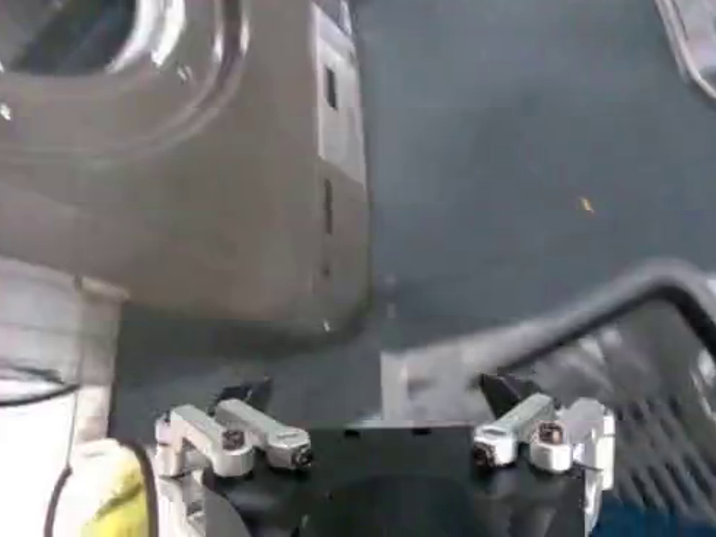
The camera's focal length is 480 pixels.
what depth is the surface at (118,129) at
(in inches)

17.3

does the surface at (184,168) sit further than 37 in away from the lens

no

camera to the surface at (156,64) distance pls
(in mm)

482

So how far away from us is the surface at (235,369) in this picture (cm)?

77.4

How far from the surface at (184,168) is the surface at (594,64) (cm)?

46.2

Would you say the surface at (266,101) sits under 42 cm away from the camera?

no

